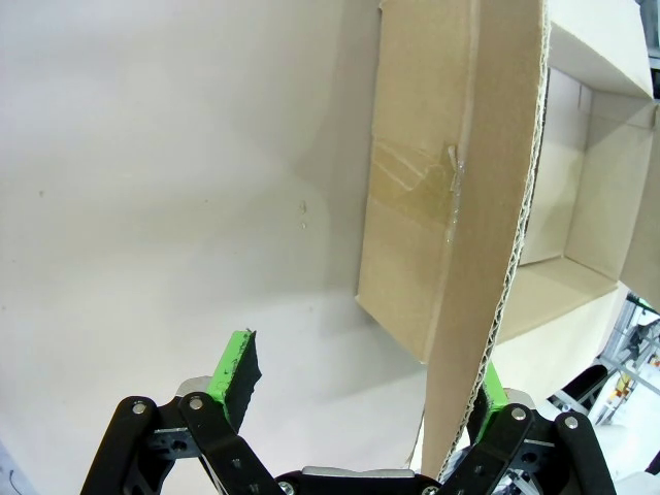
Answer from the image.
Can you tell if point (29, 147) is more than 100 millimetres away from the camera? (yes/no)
yes
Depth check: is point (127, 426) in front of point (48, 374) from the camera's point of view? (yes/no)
yes
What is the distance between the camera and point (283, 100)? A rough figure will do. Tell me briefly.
The camera is separated from point (283, 100) by 247 millimetres.
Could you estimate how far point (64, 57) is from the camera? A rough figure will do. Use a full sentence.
The distance from the camera to point (64, 57) comes out to 162 millimetres.
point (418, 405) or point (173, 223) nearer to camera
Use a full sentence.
Between point (173, 223) and point (418, 405), the nearer to the camera turns out to be point (173, 223).
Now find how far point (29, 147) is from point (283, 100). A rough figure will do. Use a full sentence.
The actual distance between point (283, 100) and point (29, 147) is close to 181 millimetres.
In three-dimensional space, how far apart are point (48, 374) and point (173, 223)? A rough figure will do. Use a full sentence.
Measured in 3D, the distance from point (48, 374) to point (173, 223) is 158 millimetres.
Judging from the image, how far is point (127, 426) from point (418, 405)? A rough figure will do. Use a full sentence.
The direct distance between point (127, 426) and point (418, 405) works out to 419 millimetres.
